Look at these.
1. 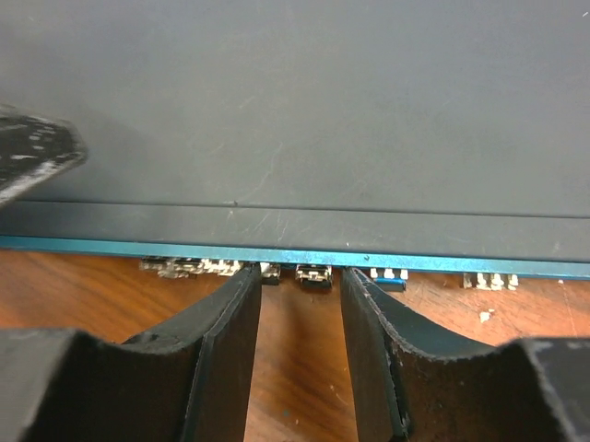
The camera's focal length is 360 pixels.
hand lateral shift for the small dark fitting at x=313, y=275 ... right by 6 mm
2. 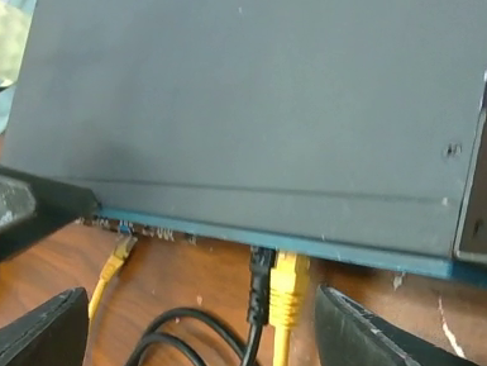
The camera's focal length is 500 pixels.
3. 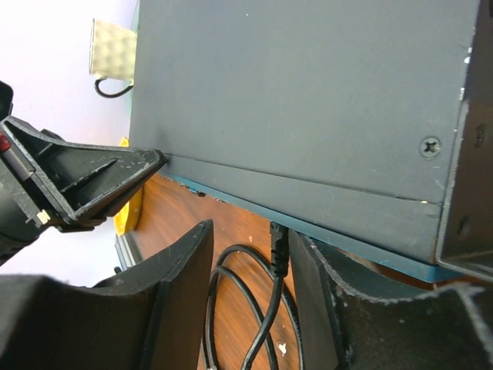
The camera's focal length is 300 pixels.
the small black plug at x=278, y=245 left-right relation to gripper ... right
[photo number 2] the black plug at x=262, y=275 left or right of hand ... right
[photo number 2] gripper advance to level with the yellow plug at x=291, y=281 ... 26 mm
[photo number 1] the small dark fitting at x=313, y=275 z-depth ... 141 mm
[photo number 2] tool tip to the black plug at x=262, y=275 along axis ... 35 mm
